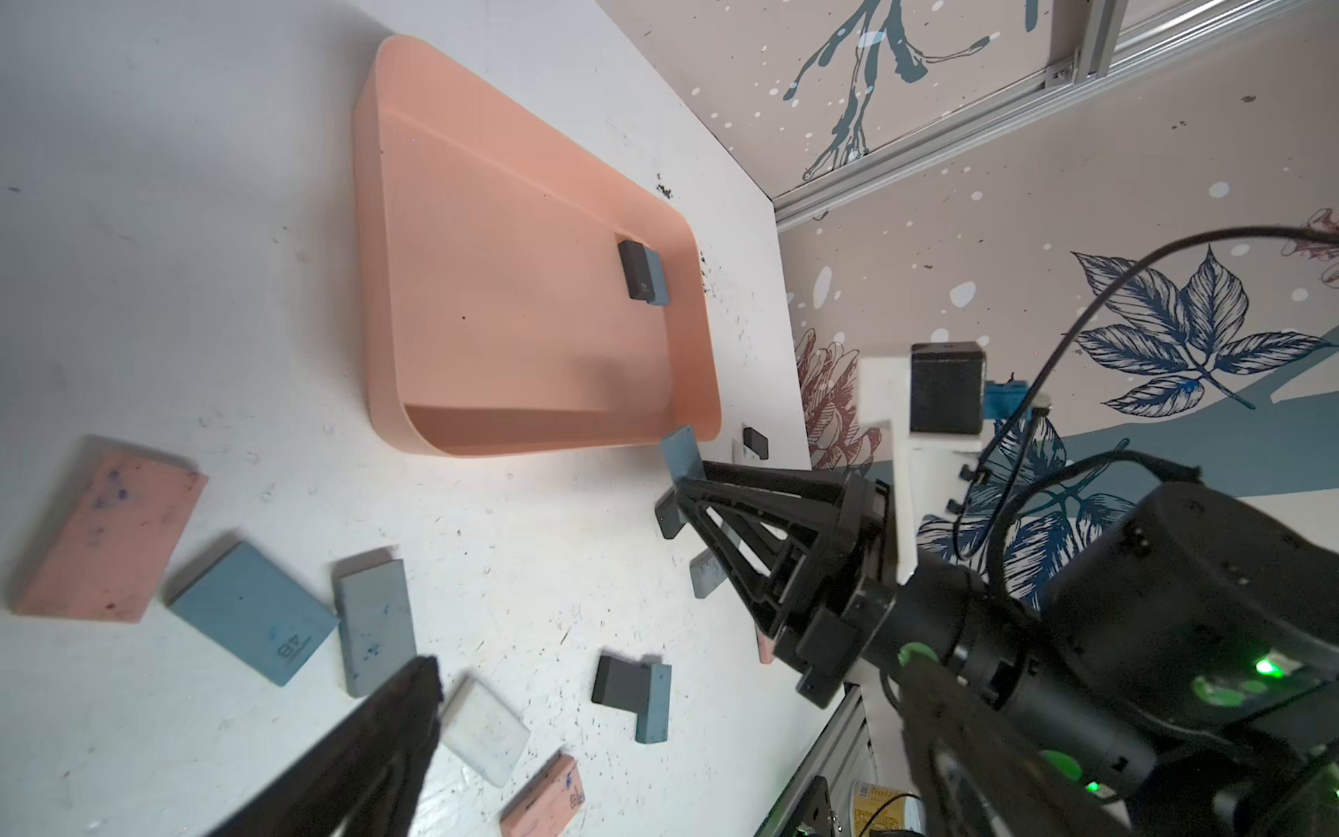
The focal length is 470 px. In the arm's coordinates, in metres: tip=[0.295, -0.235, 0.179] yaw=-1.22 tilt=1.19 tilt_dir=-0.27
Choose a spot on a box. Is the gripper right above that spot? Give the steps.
Box: at (376, 291)
Going straight down, the gripper lands at: (325, 648)
Gap right in the image ≈ -0.019 m (as if seen from straight overhead; perspective puts the point's pixel right of the landing spot)
Gap up in the image ≈ 0.132 m
Image right, in the arm's axes = (cos(yaw), sin(yaw)) = (cos(-1.22), sin(-1.22)) = (0.344, -0.939)
Image up, in the arm's axes = (-sin(yaw), cos(yaw)) = (0.939, 0.344)
Move = gap right · image right + gap up · image up = -0.019 · (0.344, -0.939) + 0.132 · (0.939, 0.344) = (0.117, 0.063) m
Target = tip + move = (0.295, -0.235) + (0.117, 0.063) = (0.412, -0.172) m
Distance to move = √(0.117² + 0.063²) = 0.133 m
Lined up (within 0.02 m)? 0.133 ≥ 0.02, so no
